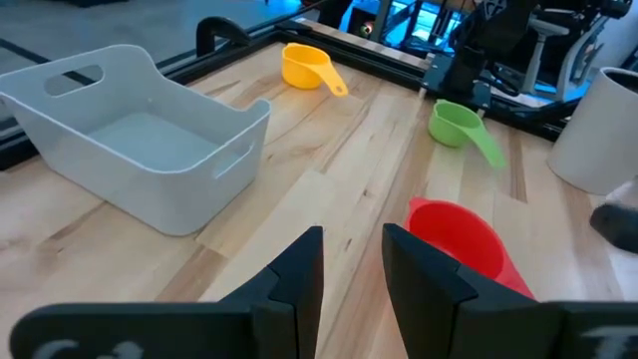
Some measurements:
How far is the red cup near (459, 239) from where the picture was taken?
30.3 cm

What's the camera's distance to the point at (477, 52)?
53.4 cm

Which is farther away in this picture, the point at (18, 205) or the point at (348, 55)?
the point at (348, 55)

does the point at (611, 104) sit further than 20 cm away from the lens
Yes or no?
yes

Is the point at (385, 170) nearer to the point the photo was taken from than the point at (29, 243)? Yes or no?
no

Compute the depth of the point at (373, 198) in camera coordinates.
36.2 cm

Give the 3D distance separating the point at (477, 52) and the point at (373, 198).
35.4 cm

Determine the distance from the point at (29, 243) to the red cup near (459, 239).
36.0 cm

